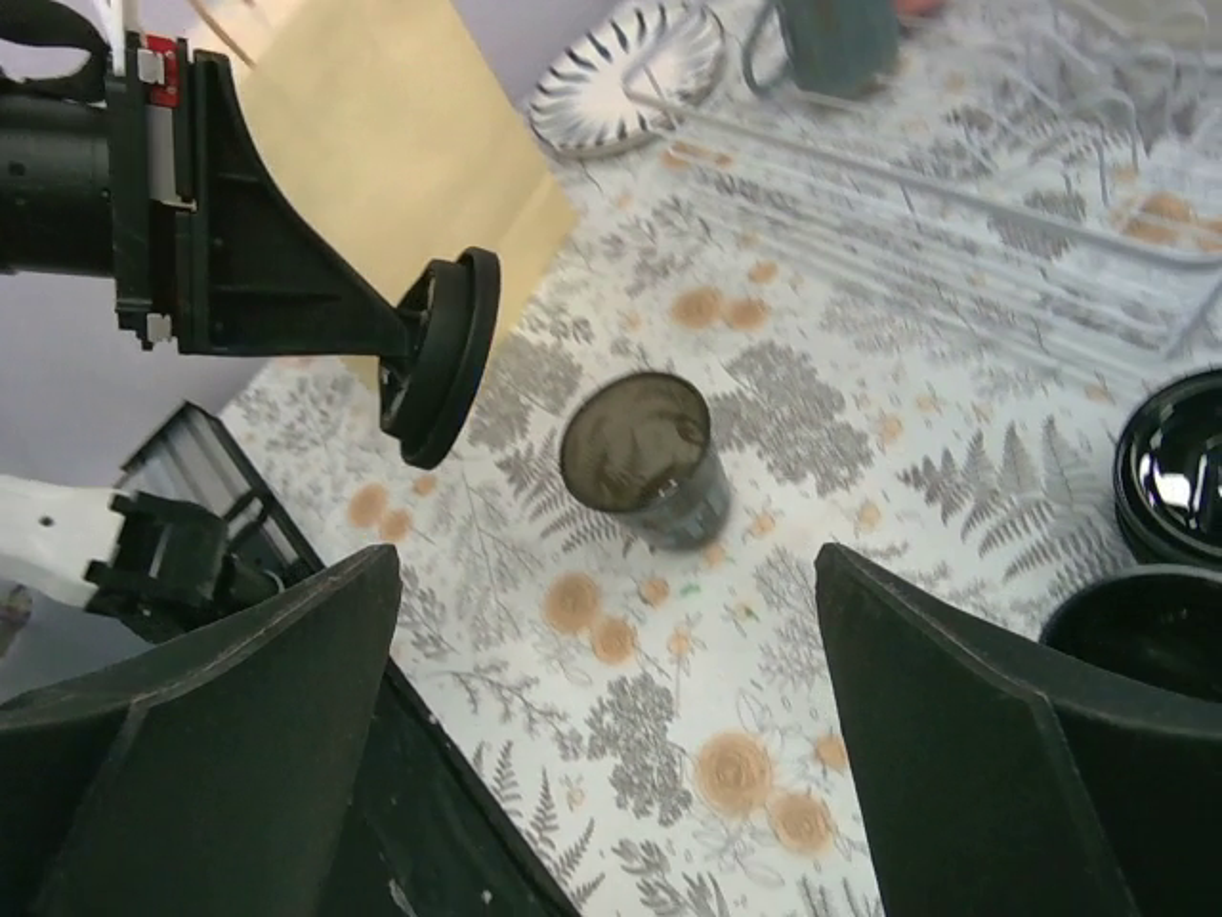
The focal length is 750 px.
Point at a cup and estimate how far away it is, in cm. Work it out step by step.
Pixel: (638, 457)
Endpoints: (617, 378), (664, 549)
Apparent span = √((664 - 617)² + (549 - 378)²) = 177 px
Actual span ≈ 10.3 cm
Depth = focal length · actual span / apparent span = 750 · 10.3 / 177 = 43.6 cm
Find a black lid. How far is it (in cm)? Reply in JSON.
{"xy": [1169, 449], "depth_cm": 32.1}
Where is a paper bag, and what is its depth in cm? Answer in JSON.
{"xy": [388, 132], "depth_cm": 50.1}
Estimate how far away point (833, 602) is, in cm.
13.7
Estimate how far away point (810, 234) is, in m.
0.553
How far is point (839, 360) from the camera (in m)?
0.491
